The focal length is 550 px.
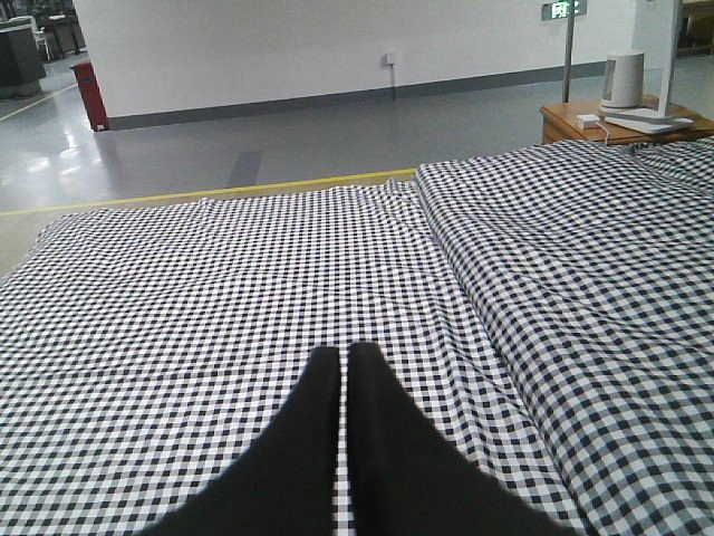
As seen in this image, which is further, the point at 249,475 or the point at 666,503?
the point at 666,503

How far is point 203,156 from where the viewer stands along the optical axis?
3716 mm

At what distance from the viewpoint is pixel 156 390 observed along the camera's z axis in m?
0.821

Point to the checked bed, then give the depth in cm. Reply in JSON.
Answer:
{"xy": [223, 256], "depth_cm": 120.1}

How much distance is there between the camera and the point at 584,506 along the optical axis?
54.8 centimetres

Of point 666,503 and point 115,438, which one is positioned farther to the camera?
point 115,438

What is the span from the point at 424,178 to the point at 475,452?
2.661 ft

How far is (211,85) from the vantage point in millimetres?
4571

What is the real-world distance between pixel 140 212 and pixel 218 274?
1.654 feet

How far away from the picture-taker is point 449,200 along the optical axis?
3.951 feet

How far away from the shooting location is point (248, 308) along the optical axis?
39.16 inches

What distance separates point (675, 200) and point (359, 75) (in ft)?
12.548

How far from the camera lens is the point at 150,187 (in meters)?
3.299

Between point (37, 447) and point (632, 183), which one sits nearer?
point (37, 447)

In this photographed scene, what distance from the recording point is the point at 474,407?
0.721m

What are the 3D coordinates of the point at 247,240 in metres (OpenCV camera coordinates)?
(-0.219, -0.008, 1.262)

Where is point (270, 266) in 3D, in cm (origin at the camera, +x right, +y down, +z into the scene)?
(-14.9, 4.6, 113.6)

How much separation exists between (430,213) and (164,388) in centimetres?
66.8
